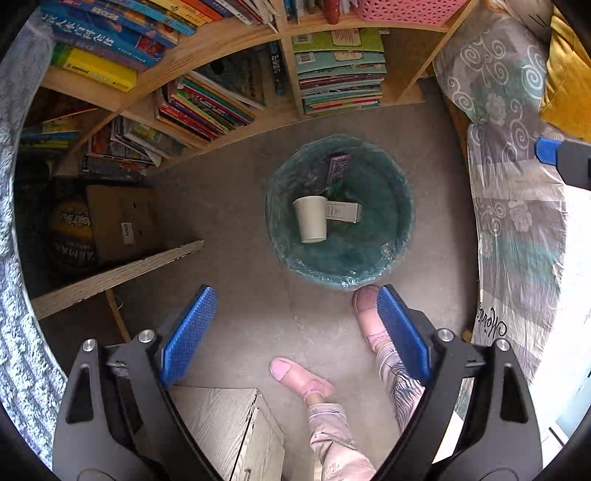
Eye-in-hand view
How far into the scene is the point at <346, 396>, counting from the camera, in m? roughly 0.656 m
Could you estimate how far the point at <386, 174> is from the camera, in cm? roughly 37.1 cm
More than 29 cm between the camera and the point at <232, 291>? yes
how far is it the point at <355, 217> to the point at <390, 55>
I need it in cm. roughly 44.8 cm
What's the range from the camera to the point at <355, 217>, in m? roughly 0.527 m
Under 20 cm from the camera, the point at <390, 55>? no
